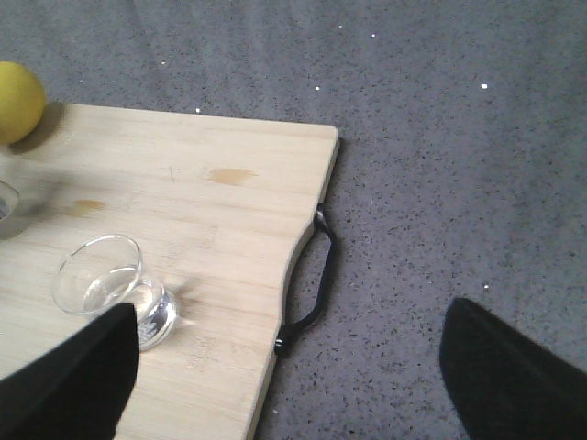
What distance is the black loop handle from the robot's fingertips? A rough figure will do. The black loop handle lies roughly 6 inches from the fingertips.
